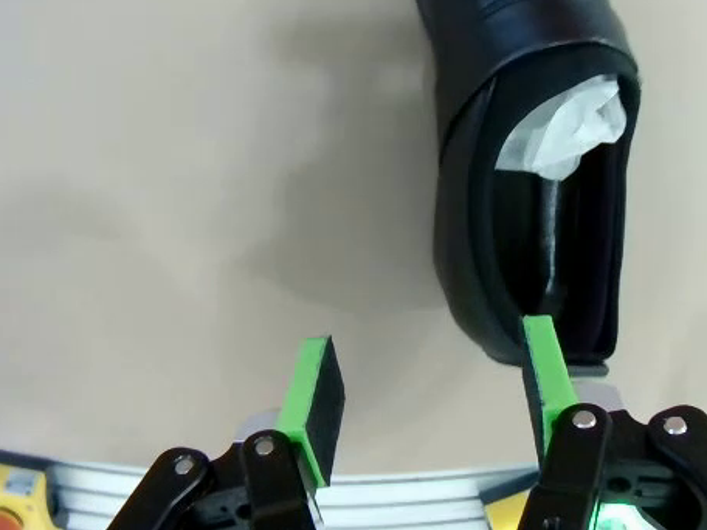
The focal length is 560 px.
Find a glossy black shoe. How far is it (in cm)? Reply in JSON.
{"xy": [520, 19], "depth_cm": 17.8}
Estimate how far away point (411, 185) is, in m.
0.270
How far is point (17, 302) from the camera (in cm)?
23.6
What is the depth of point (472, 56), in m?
0.187
